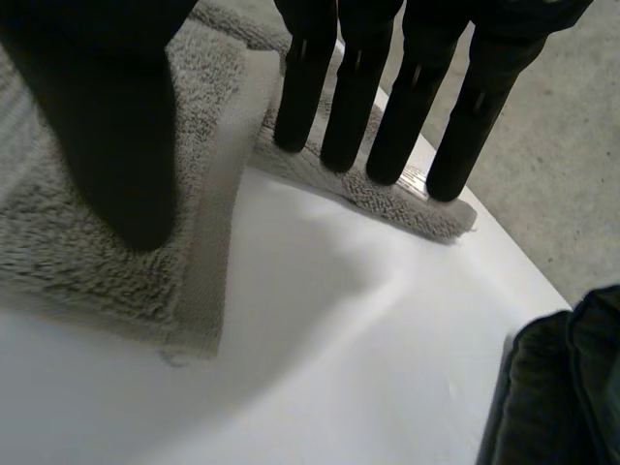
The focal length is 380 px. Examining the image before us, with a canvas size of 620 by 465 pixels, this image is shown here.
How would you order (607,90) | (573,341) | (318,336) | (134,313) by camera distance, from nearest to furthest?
(134,313)
(318,336)
(573,341)
(607,90)

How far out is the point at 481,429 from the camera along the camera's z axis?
0.179 meters

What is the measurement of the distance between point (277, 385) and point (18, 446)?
0.069 m

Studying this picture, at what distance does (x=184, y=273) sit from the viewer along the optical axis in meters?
0.124

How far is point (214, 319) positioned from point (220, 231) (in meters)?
0.036

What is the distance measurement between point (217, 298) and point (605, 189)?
48.4cm

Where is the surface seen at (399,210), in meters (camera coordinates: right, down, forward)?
(0.060, -0.012, 0.247)

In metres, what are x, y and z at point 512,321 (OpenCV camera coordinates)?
(0.158, 0.070, 0.290)

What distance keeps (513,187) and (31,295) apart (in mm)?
517

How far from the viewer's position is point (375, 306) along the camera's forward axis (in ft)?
0.608

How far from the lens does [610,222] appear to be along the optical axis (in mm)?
431

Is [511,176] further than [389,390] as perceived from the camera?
Yes

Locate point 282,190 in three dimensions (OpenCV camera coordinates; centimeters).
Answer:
(-1.2, -2.0, 19.4)

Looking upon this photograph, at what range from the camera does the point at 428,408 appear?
0.166 metres

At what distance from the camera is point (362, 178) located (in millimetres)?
224

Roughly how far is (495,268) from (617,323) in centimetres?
15.8

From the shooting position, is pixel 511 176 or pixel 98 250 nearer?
pixel 98 250

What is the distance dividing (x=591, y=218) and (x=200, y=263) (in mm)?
483

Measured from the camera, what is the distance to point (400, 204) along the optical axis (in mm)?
246

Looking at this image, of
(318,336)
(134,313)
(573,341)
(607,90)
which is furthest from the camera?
(607,90)

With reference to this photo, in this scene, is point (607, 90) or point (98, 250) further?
point (607, 90)

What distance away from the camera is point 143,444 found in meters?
0.092

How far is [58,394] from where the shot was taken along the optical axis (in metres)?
0.088
